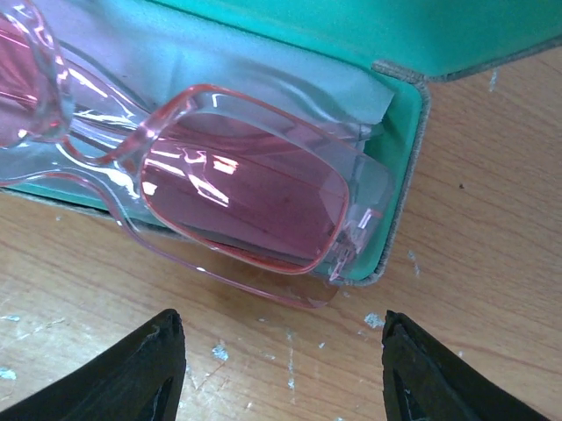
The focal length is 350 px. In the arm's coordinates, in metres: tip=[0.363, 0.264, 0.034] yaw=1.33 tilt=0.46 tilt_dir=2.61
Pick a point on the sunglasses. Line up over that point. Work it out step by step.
Sunglasses: pixel (246, 202)
Spot straight below the gripper: (276, 299)
Error right in the image ≈ -0.011 m
Error up in the image ≈ 0.034 m
Image right, in the arm's axes = (cos(yaw), sin(yaw)) = (cos(1.33), sin(1.33)) = (0.238, 0.971)
Image up, in the arm's axes = (-sin(yaw), cos(yaw)) = (-0.971, 0.238)
Move = error right * image right + error up * image up = -0.011 * (0.238, 0.971) + 0.034 * (-0.971, 0.238) = (-0.036, -0.003) m
New position = tip + move = (0.363, 0.264) + (-0.036, -0.003) = (0.327, 0.261) m
Length of the move = sqrt((-0.036)^2 + (-0.003)^2) = 0.036 m
Lined up before moving (within 0.02 m)? 0.036 >= 0.02, so no
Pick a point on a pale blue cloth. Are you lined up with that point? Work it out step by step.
Pale blue cloth: pixel (219, 70)
Spot straight below the gripper: (276, 299)
Error right in the image ≈ -0.017 m
Error up in the image ≈ 0.071 m
Image right, in the arm's axes = (cos(yaw), sin(yaw)) = (cos(1.33), sin(1.33)) = (0.238, 0.971)
Image up, in the arm's axes = (-sin(yaw), cos(yaw)) = (-0.971, 0.238)
Move = error right * image right + error up * image up = -0.017 * (0.238, 0.971) + 0.071 * (-0.971, 0.238) = (-0.073, 0.000) m
New position = tip + move = (0.363, 0.264) + (-0.073, 0.000) = (0.290, 0.264) m
Length of the move = sqrt((-0.073)^2 + 0.000^2) = 0.073 m
Lined up (within 0.02 m)? 0.073 >= 0.02, so no
